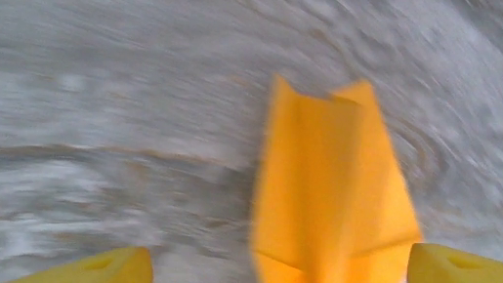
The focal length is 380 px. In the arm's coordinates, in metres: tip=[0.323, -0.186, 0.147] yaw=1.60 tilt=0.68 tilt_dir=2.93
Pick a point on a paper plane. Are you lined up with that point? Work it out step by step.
Paper plane: at (331, 212)
Where the gripper would land, going straight down: (235, 231)
Gap right in the picture ~ 0.053 m
Gap up in the picture ~ 0.011 m
Picture right, in the arm's axes = (cos(yaw), sin(yaw)) = (cos(1.60), sin(1.60)) = (-0.029, 1.000)
Picture up, in the arm's axes = (-sin(yaw), cos(yaw)) = (-1.000, -0.029)
Move = gap right * picture right + gap up * picture up = 0.053 * (-0.029, 1.000) + 0.011 * (-1.000, -0.029) = (-0.013, 0.053) m
New position = tip + move = (0.323, -0.186) + (-0.013, 0.053) = (0.310, -0.133) m
Distance to move = sqrt((-0.013)**2 + 0.053**2) = 0.055 m
Lined up (within 0.02 m)? 0.055 >= 0.02, so no
